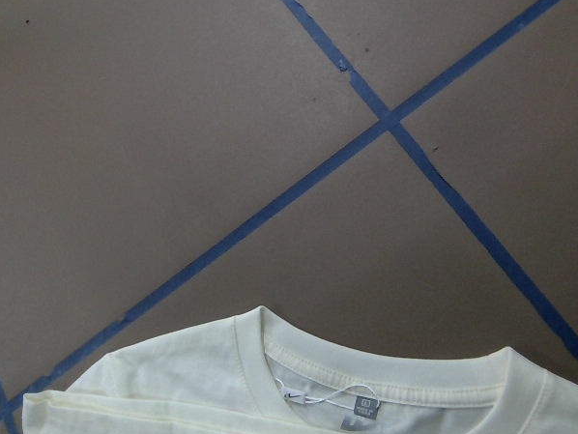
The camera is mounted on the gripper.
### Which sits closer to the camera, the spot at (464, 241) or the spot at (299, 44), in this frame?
The spot at (464, 241)

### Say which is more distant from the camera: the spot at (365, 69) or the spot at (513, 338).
The spot at (365, 69)

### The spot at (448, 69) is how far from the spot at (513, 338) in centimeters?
19.0 centimeters

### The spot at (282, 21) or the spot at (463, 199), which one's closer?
The spot at (463, 199)

